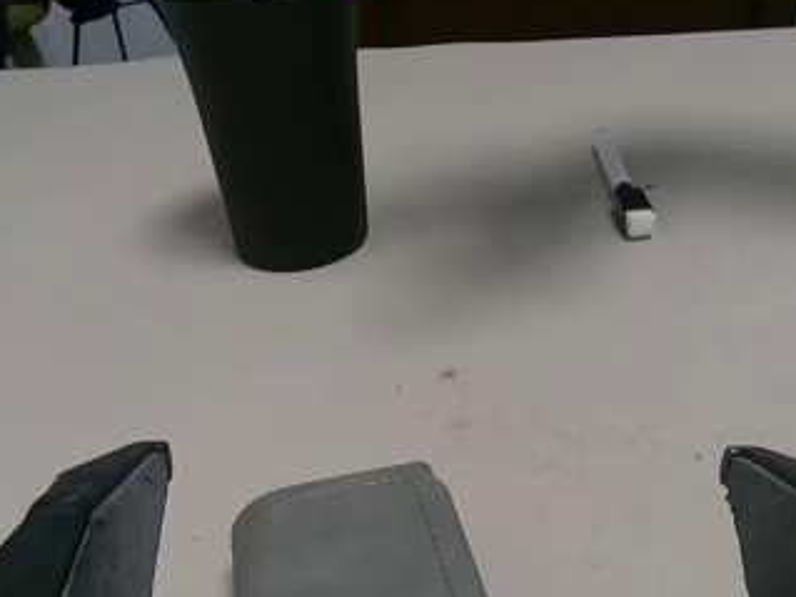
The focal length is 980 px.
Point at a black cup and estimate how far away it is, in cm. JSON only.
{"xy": [265, 33], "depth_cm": 35.4}
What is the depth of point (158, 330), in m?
0.390
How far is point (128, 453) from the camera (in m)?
0.112
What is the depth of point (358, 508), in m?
0.241
